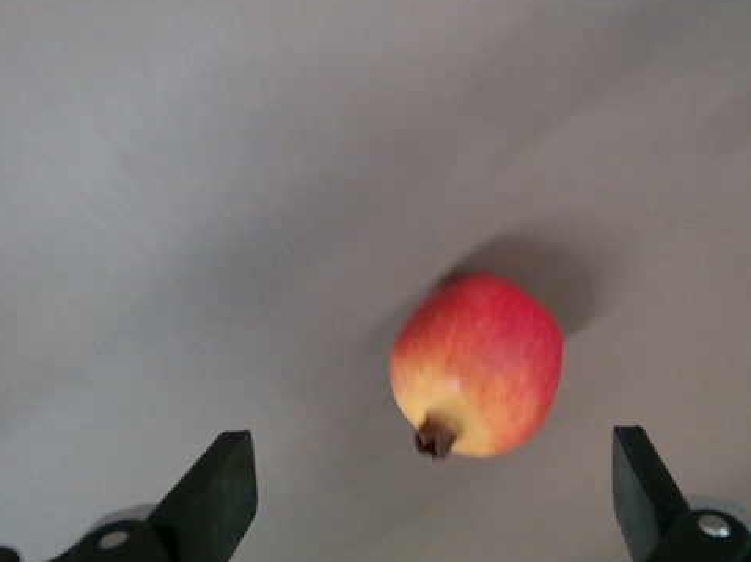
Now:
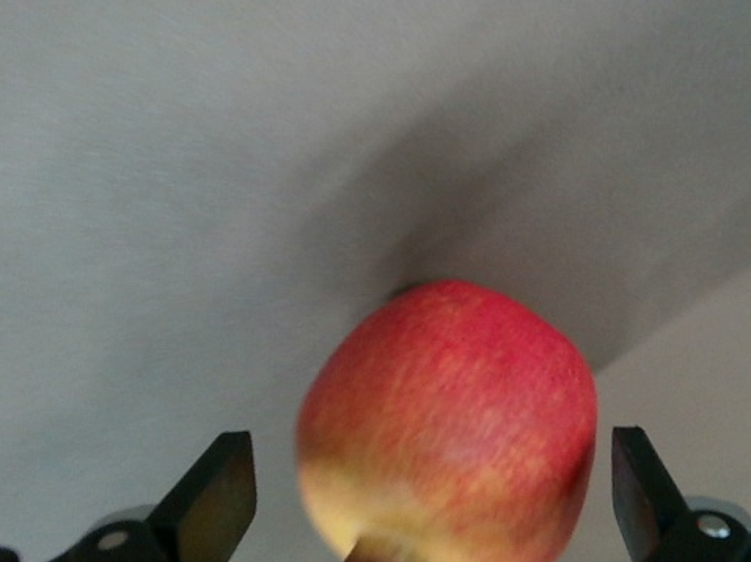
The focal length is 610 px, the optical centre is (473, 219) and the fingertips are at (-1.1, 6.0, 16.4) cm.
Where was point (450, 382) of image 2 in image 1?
[481, 336]
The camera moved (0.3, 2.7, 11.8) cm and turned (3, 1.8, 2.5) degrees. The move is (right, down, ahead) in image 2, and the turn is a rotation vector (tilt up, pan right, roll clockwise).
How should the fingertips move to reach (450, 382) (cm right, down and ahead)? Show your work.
In image 1: (481, 336)
Lens distortion: small
Corrected for the turn = (481, 336) rotated by (-3, -1.8, -2.5) degrees = (468, 369)
Shift in x = 468 - 450 = 18 px
Pixels from centre = 468 - 473 = -5 px
Depth = (focal length * move right - pixels from centre * move ahead) / shift = (610 * 0.3 - (-5) * 11.8) / 18 = (183 - (-59)) / 18 = 242 / 18 = 13.4 cm
Right of the camera = (x - centre x) * depth / focal length = (450 - 473) * 13.4 / 610 = -0.5 cm
Down from the camera = (y - centre y) * depth / focal length = (382 - 219) * 13.4 / 610 = 3.6 cm
From the fingertips = (right, down, depth) - fingertips = (-0.5, 3.6, 13.4) - (-1.1, 6.0, 16.4) = (0.6, -2.4, -3.0) cm
Between the fingers? no
